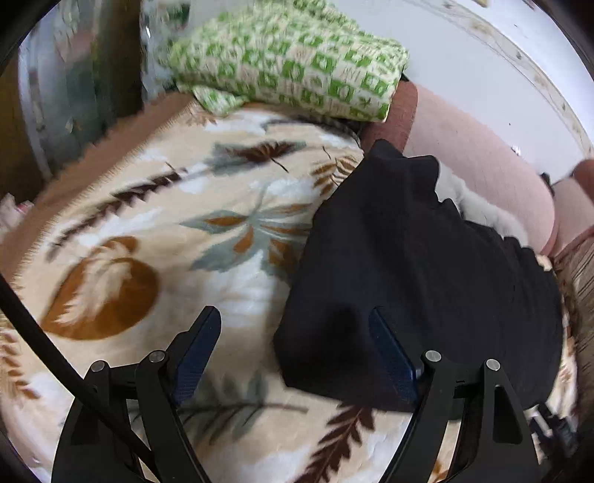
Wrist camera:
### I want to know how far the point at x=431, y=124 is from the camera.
39.8 centimetres.

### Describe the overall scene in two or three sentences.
A dark piece of fabric, likely a garment, lies spread on a cream cover printed with brown and grey-green foliage. Behind it are pink padded cushions and a green-and-white checked item. Black gripper fingers with blue inner pads reach in from the bottom of the view.

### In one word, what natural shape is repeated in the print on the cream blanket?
Leaf

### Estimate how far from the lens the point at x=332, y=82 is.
32.5 centimetres.

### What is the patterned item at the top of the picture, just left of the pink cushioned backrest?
A green-and-white pillow or folded cloth

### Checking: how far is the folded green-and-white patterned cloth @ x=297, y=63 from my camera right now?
Roughly 31.7 centimetres.

